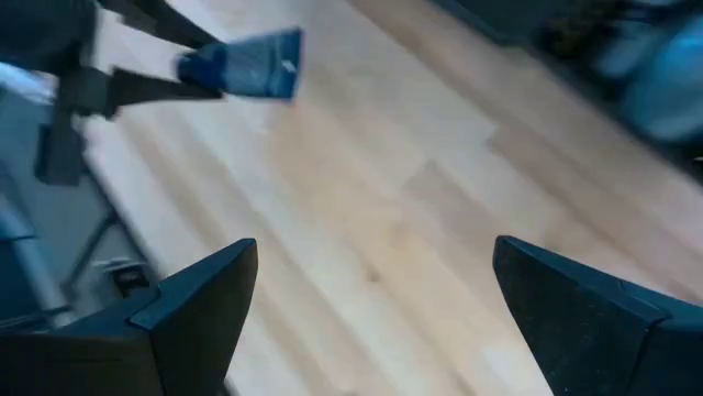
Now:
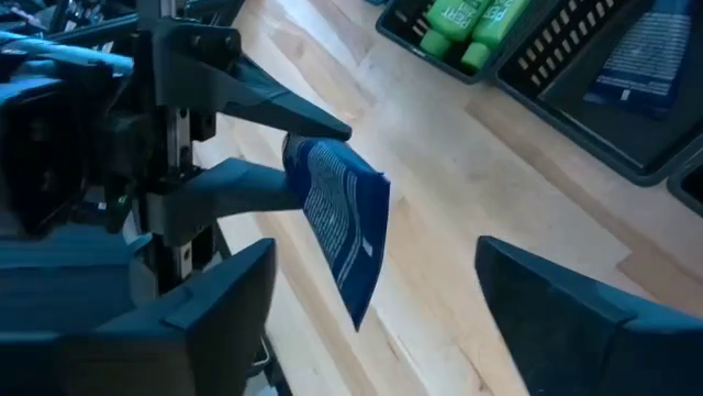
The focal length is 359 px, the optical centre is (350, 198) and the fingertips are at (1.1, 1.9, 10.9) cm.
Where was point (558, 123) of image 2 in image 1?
[444, 2]
